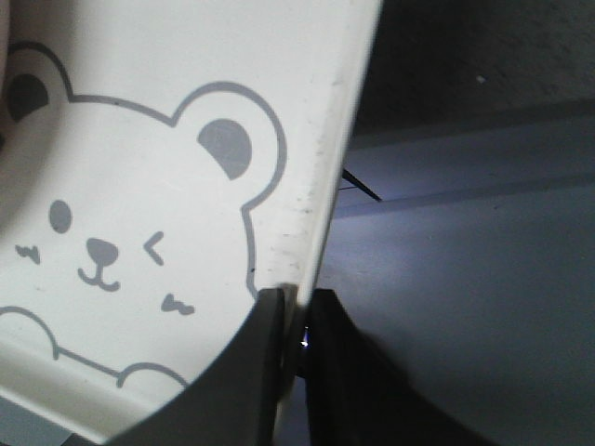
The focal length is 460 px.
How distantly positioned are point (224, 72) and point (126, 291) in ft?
0.232

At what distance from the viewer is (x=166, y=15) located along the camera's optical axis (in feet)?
0.405

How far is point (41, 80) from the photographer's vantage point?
0.456 ft

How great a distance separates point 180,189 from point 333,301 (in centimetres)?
5.4

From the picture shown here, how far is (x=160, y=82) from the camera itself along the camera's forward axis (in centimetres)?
12.7

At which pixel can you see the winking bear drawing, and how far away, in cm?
(112, 214), 13.7 cm

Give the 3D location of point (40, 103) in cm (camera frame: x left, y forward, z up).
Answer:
(7.8, 14.1, 3.2)

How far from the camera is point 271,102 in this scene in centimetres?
11.9

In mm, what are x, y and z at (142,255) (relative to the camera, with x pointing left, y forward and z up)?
(45, 135, -14)

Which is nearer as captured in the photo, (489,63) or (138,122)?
(138,122)

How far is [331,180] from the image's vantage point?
11.8 cm

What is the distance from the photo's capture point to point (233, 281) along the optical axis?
0.411ft

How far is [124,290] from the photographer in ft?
0.455

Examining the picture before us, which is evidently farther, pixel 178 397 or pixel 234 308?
pixel 234 308

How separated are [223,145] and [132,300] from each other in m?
0.056

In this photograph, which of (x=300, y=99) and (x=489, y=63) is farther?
(x=489, y=63)

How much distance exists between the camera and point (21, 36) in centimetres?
13.6

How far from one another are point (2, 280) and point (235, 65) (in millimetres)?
119
